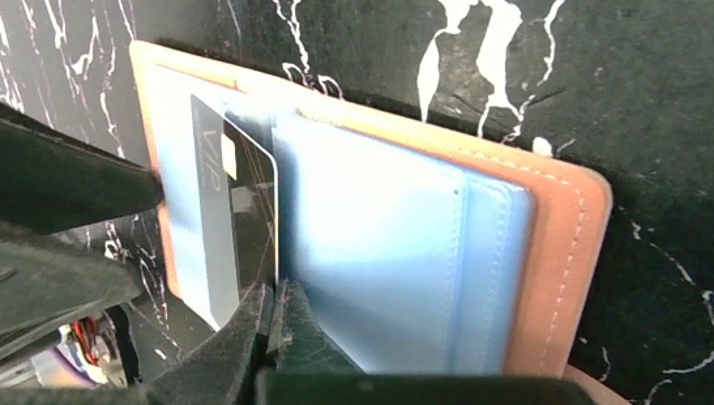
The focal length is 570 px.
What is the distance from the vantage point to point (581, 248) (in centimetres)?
9.9

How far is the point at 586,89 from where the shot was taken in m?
0.096

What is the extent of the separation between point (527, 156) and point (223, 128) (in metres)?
0.087

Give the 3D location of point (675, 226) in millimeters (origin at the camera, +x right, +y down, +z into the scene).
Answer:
(50, 4, 93)

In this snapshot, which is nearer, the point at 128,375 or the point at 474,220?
the point at 474,220

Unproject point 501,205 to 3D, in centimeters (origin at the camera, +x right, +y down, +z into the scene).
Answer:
(2.6, 0.1, 10.4)

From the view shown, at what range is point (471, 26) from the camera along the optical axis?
0.106m

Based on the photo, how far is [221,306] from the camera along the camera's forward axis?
19.5cm

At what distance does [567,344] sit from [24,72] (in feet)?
1.008

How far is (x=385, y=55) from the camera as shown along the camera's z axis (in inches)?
4.78

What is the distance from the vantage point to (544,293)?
0.349 ft

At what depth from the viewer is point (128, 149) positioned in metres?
0.230

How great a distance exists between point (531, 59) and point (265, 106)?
0.070 m

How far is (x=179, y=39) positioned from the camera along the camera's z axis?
0.576 feet

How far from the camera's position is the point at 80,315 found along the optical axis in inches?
6.52

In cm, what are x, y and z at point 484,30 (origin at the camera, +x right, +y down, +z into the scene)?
(2.2, -3.1, 10.5)

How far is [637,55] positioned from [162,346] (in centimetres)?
26.2

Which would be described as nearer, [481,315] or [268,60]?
[481,315]

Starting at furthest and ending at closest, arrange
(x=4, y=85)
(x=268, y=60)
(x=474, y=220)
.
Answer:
1. (x=4, y=85)
2. (x=268, y=60)
3. (x=474, y=220)

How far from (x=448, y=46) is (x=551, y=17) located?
20mm

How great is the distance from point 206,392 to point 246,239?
0.093 m

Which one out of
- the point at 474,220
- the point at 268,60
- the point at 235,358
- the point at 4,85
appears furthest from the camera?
the point at 4,85
